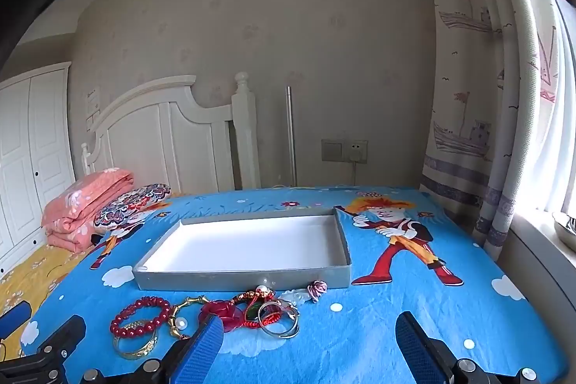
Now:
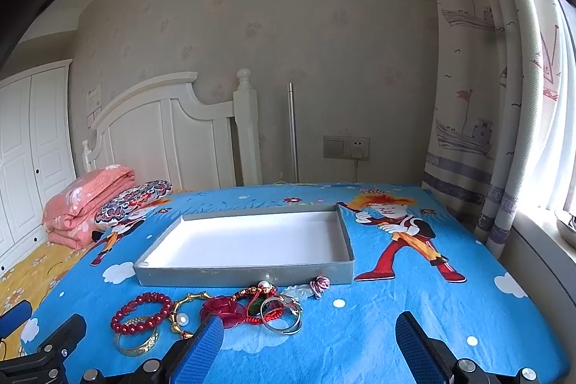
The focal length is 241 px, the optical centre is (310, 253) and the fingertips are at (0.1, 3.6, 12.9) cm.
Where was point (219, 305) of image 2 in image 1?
[218, 309]
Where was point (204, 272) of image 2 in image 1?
[202, 276]
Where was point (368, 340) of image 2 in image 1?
[365, 343]
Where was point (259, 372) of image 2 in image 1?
[257, 375]
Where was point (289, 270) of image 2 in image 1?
[286, 274]
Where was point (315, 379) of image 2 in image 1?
[312, 382]
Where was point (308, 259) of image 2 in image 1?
[306, 263]
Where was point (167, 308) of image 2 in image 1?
[166, 312]
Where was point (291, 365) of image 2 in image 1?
[289, 368]
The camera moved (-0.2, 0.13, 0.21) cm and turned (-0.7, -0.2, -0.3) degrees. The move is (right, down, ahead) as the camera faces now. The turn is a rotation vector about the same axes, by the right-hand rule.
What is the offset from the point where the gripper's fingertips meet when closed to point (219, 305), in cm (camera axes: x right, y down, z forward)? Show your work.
Match in image 1: (218, 309)
Lens distortion: small
With the camera's turn undone = (218, 309) rotated by (0.7, 0.2, 0.3) degrees = (219, 305)
Parallax in x = 219 − 219 = 0 px, too small to triangulate
Depth by eye ≈ 21.2 cm
Right of the camera ≈ -8.5 cm
Down from the camera ≈ 4.9 cm
Offset = (right, down, depth) − fingertips = (-8.5, 4.9, 21.2) − (0.1, 3.6, 12.9) = (-8.6, 1.3, 8.3) cm
Between the fingers? no
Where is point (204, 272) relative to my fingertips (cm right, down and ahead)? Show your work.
Match in image 1: (202, 276)
Lens distortion: small
With the camera's turn undone = (202, 276) rotated by (0.7, 0.2, 0.3) degrees = (203, 272)
Parallax in x = 203 − 204 = -1 px, too small to triangulate
Depth by eye ≈ 26.4 cm
Right of the camera ≈ -12.5 cm
Down from the camera ≈ 2.3 cm
Offset = (right, down, depth) − fingertips = (-12.5, 2.3, 26.4) − (0.1, 3.6, 12.9) = (-12.6, -1.3, 13.5) cm
Between the fingers? no
